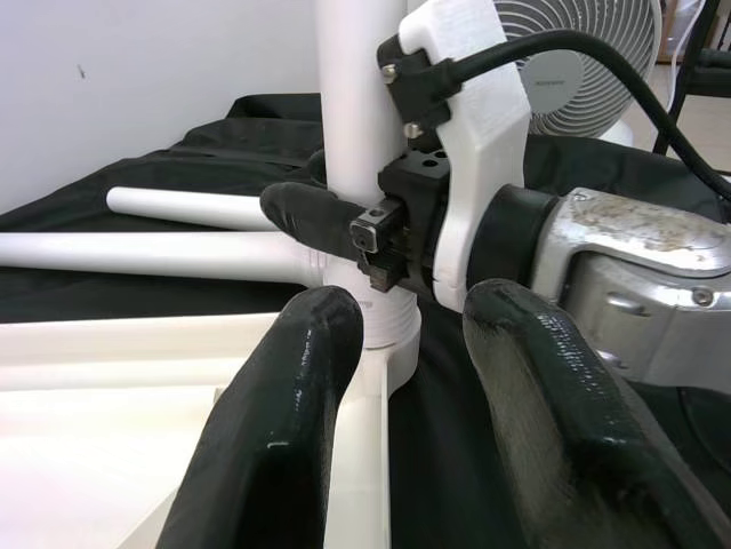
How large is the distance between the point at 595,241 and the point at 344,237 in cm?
9.4

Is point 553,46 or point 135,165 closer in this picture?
point 553,46

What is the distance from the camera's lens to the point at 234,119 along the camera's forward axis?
651 millimetres

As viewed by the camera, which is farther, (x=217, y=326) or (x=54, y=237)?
(x=54, y=237)

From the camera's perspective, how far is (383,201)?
0.182 metres

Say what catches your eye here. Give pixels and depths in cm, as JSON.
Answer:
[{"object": "white fan", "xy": [554, 86], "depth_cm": 48.2}]

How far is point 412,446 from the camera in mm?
228

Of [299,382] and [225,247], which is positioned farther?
[225,247]

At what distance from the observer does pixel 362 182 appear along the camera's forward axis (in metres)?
0.188

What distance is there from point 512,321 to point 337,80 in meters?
0.130

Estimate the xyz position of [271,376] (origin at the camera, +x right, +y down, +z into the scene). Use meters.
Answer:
(-0.014, 0.015, 0.065)

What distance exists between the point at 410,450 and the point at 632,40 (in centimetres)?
43.3

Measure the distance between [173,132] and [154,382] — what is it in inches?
17.74

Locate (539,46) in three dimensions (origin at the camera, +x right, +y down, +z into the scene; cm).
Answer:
(5.0, -6.6, 13.7)

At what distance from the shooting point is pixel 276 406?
61 mm

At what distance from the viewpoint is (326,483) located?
6.9 centimetres

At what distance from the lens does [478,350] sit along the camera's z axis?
0.094 m

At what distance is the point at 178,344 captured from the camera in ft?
0.834
